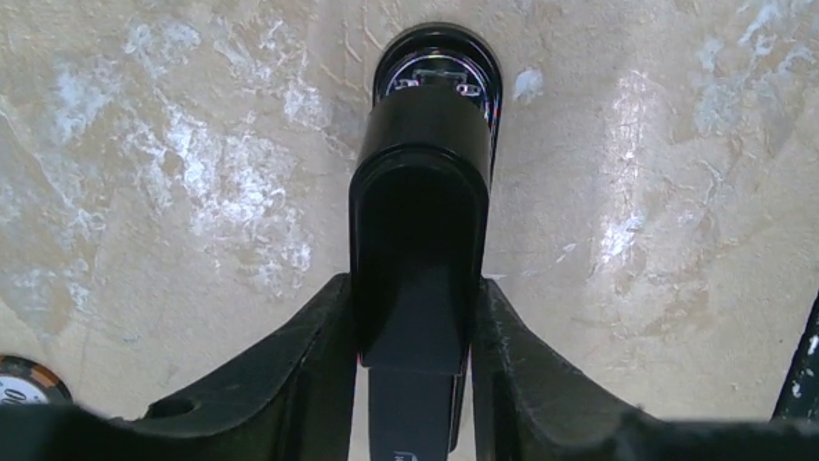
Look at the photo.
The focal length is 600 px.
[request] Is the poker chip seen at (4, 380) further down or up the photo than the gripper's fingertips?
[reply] Down
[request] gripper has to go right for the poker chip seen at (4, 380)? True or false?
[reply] False
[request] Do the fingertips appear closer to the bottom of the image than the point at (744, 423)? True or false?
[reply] False
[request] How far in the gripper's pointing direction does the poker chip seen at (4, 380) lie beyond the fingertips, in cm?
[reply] 1.1 cm
